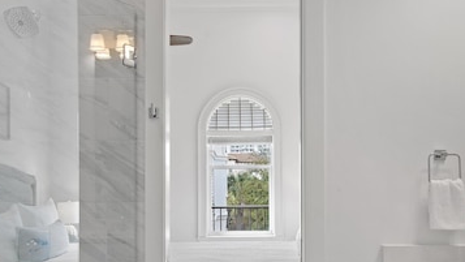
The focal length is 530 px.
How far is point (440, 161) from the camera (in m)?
2.46
